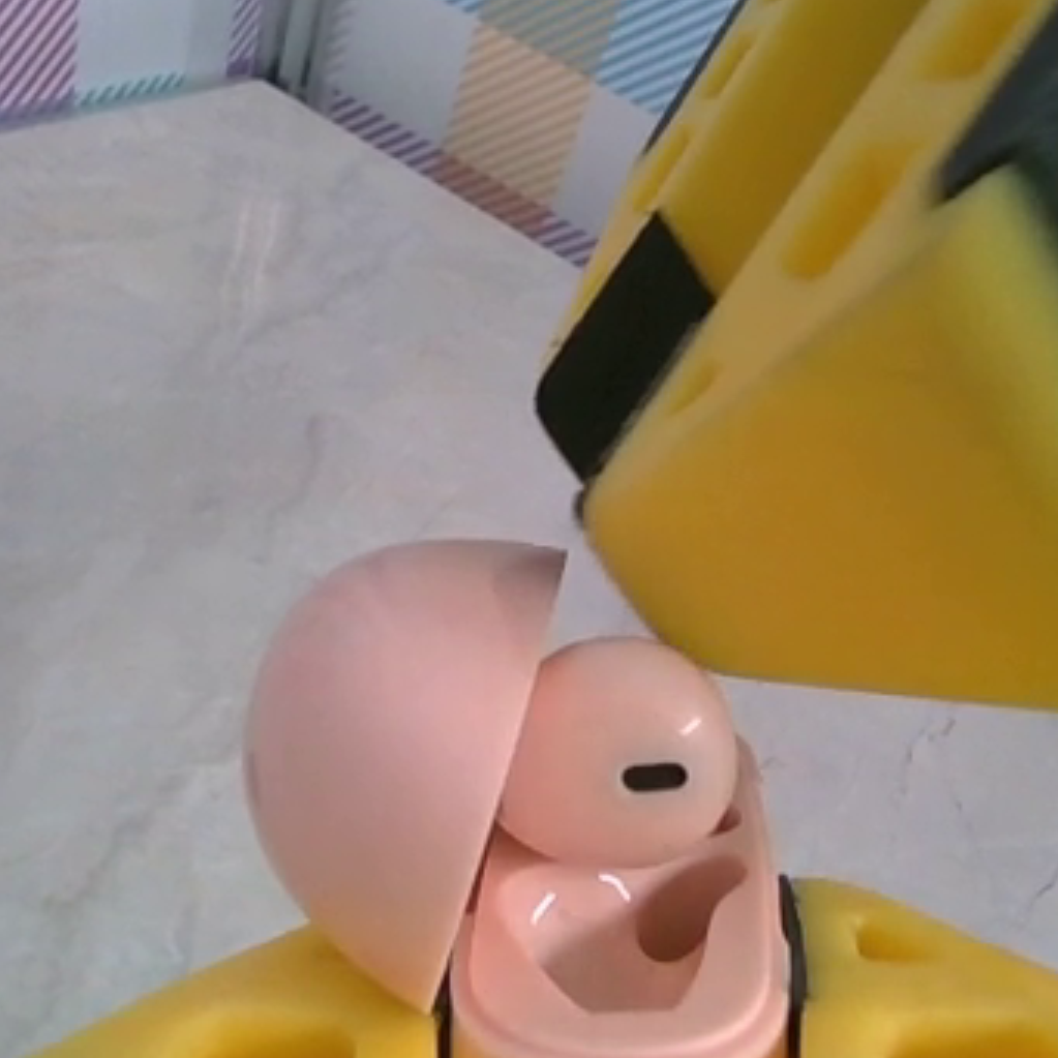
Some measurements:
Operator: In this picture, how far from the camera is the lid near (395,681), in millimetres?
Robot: 68 millimetres.
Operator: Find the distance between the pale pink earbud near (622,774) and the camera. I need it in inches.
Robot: 2.8 inches.
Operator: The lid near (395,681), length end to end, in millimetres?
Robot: 25 millimetres.
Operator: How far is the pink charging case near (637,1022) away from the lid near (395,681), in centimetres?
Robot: 2.3 centimetres.
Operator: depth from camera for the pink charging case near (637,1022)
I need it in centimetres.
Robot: 6.5 centimetres.
